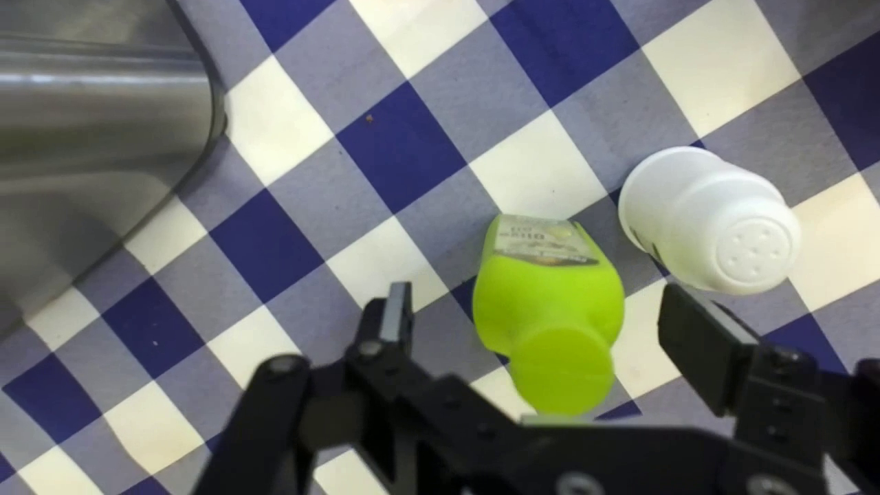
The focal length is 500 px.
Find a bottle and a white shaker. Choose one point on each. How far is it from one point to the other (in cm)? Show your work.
Bottle: at (549, 303), depth: about 12.7 cm
White shaker: at (711, 220), depth: about 14.6 cm
Gap in the image plane: about 5.6 cm
Depth gap = 14.6 - 12.7 = 1.9 cm
Straight-line distance = sqrt(gap in the image plane^2 + depth gap^2) = sqrt(5.6^2 + 1.9^2) = 5.9 cm
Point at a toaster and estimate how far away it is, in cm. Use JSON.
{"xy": [102, 137], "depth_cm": 16.6}
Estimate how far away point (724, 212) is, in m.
0.144
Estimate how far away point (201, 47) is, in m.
0.216
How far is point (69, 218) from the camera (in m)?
0.182
